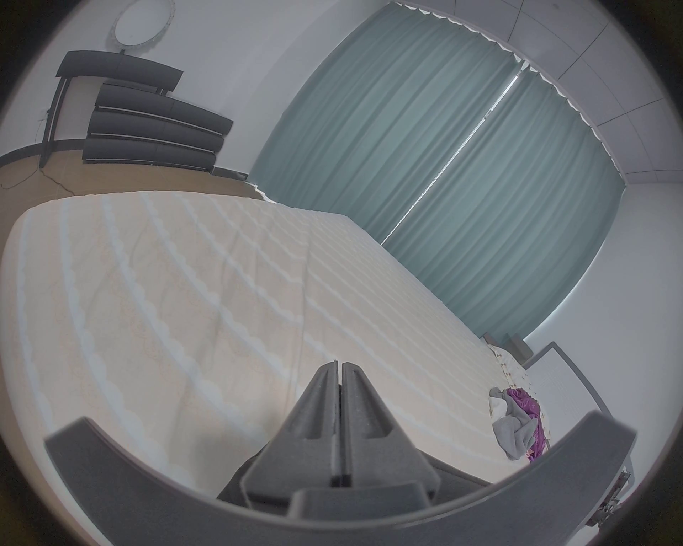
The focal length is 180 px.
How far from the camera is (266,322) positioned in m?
0.240

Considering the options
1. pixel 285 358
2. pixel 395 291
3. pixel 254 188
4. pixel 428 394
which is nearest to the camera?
pixel 285 358

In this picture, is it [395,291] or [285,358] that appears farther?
[395,291]

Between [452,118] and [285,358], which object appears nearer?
[285,358]

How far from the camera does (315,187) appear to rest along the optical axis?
1.628 meters

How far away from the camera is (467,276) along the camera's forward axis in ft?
4.485

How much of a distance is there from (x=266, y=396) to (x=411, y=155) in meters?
1.689

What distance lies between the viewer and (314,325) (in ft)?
0.958

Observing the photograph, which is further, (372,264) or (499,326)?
(499,326)

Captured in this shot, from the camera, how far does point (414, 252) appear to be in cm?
146.9

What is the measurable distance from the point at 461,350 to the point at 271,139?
238.2 cm

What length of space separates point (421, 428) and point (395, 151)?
1.691m

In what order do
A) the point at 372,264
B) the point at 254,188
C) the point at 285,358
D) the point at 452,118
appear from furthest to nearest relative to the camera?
the point at 254,188, the point at 452,118, the point at 372,264, the point at 285,358

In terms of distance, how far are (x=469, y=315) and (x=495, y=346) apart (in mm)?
371

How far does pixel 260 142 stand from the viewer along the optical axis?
1.621m

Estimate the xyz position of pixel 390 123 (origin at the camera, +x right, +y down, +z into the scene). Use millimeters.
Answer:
(421, -1259, 1253)

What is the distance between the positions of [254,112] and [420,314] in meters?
2.129

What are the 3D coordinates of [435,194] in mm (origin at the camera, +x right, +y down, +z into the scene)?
(756, -627, 1297)

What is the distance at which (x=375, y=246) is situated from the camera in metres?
1.113

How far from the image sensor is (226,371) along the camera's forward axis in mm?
158

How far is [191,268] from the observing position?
0.217m

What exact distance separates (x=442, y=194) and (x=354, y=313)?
137.8 cm

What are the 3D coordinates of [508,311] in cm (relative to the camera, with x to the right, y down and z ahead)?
(153.5, 34.0, 131.1)
